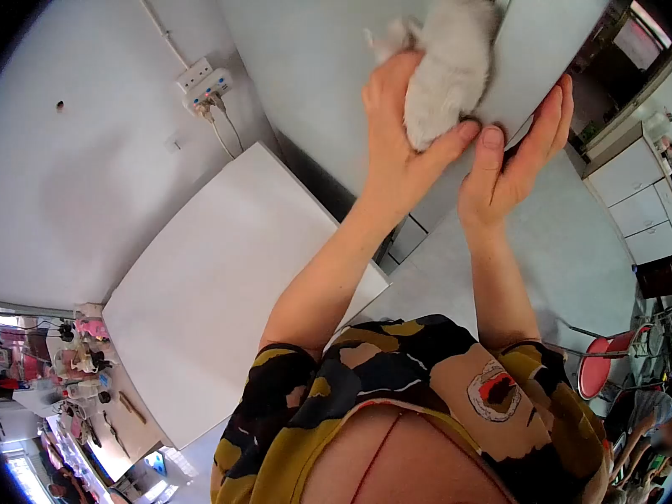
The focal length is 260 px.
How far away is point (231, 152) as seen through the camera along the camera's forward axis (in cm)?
68.0

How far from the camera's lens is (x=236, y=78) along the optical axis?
49.3 centimetres

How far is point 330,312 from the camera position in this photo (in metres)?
0.29

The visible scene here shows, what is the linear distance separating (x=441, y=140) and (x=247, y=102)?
0.62 metres

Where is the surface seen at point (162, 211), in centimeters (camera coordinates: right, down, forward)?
(-50.7, -12.2, 62.7)

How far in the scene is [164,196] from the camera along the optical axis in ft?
2.02

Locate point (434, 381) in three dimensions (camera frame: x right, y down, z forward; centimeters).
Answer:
(9.4, 12.5, 21.5)

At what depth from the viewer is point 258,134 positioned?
2.290 feet

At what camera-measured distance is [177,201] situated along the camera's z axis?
0.68 meters

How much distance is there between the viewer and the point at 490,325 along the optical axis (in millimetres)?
283

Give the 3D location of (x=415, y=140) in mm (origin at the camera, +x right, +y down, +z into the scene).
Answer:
(60, -87, 180)

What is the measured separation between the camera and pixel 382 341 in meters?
0.38

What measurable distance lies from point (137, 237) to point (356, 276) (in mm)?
668

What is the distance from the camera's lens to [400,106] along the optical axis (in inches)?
6.35

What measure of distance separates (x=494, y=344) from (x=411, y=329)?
0.490 feet
